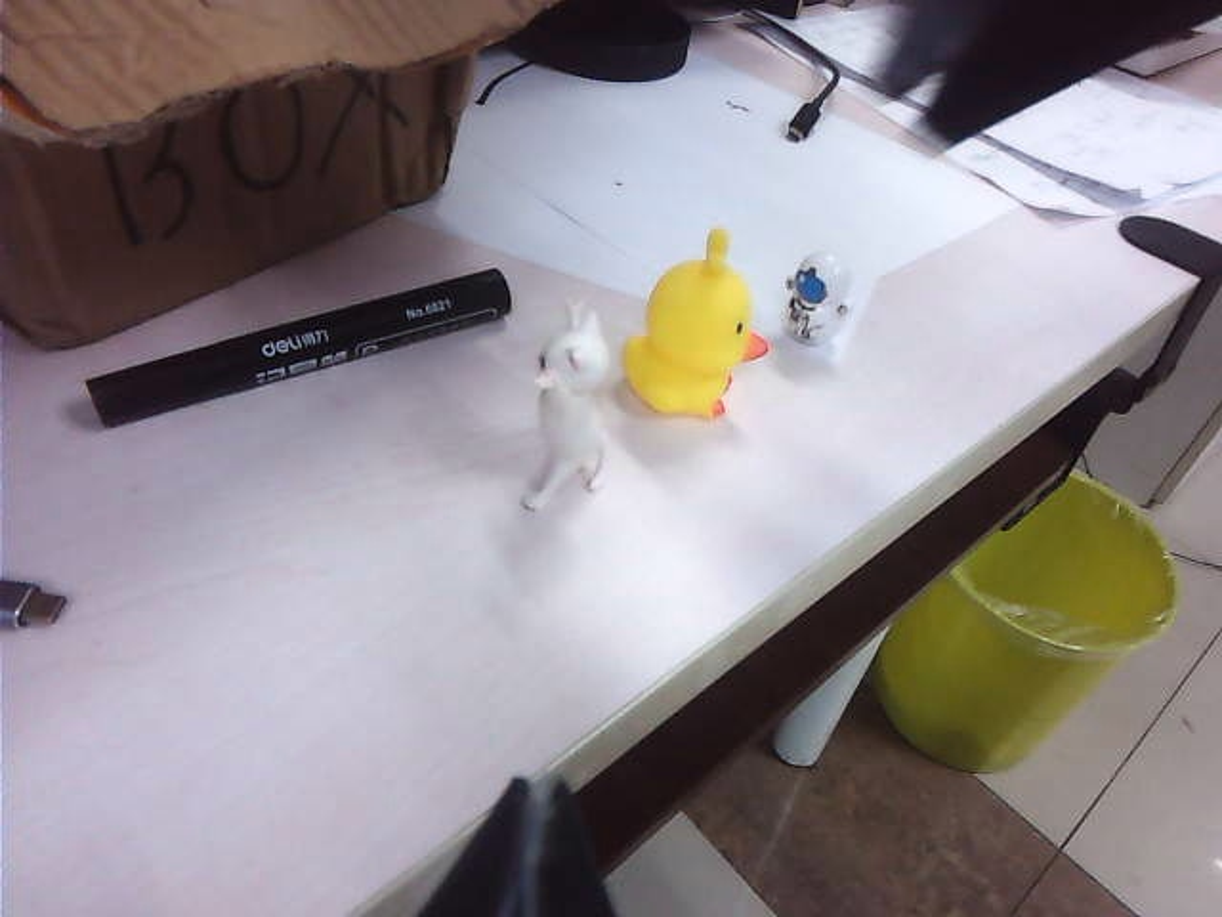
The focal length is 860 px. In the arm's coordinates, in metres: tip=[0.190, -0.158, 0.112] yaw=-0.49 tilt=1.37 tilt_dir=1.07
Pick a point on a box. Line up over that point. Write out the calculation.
Box: at (188, 142)
Where the gripper would land: below the picture
Gap right in the picture ~ -0.133 m
Gap up in the picture ~ 0.230 m
Picture right, in the arm's axes = (cos(yaw), sin(yaw)) = (cos(-0.49), sin(-0.49)) = (0.882, -0.471)
Picture up, in the arm's axes = (-sin(yaw), cos(yaw)) = (0.471, 0.882)
Move = gap right * picture right + gap up * picture up = -0.133 * (0.882, -0.471) + 0.230 * (0.471, 0.882) = (-0.009, 0.266) m
New position = tip + move = (0.190, -0.158) + (-0.009, 0.266) = (0.181, 0.108) m
Length of the move = sqrt((-0.009)**2 + 0.266**2) = 0.266 m
Lined up to begin with (within 0.02 m)? 0.266 >= 0.02, so no
